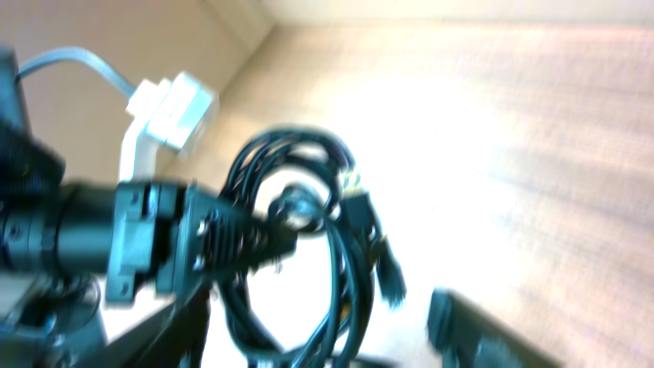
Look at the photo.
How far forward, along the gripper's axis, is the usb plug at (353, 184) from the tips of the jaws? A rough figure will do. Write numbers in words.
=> seventy-eight millimetres
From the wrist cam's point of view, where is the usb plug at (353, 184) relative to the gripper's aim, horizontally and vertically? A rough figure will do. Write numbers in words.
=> right fourteen millimetres; up two millimetres
